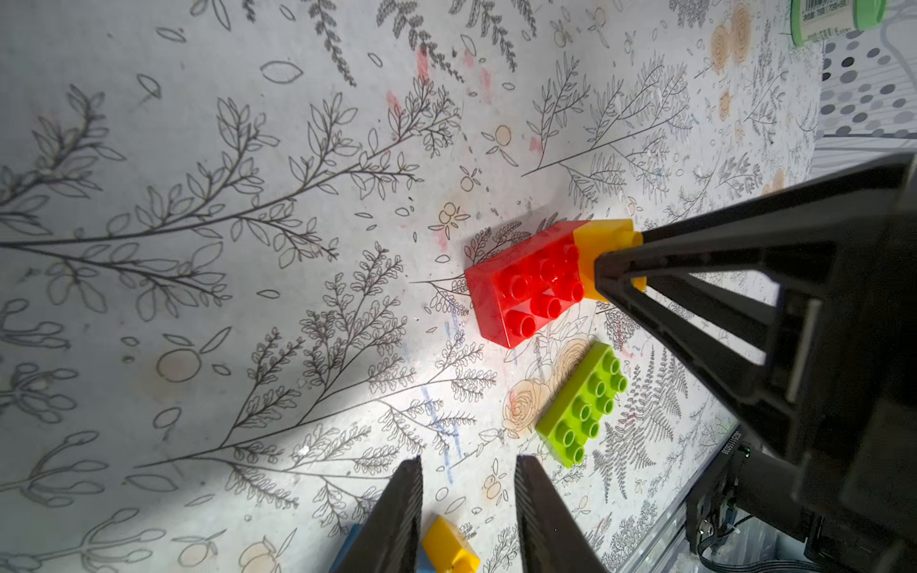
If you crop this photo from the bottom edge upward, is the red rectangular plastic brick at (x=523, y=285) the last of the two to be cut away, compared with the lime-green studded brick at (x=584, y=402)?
Yes.

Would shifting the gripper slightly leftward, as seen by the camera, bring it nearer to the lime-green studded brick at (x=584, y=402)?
No.

